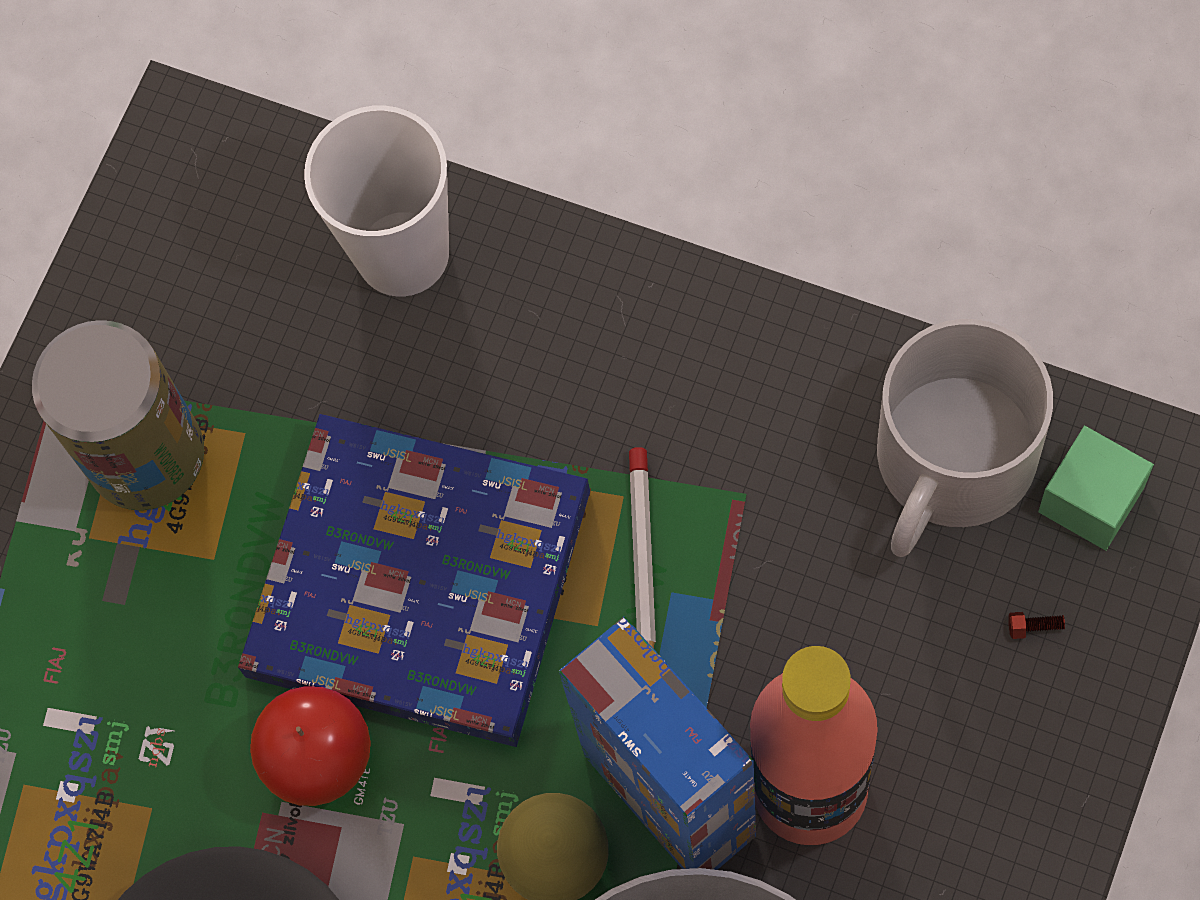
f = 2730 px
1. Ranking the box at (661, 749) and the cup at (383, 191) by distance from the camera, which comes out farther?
the cup
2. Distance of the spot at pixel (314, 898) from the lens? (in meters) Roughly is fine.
1.4 m
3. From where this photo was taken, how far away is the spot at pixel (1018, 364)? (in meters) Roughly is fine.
1.4 m
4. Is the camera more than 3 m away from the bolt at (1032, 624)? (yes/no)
no
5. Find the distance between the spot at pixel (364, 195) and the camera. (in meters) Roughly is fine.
1.5 m
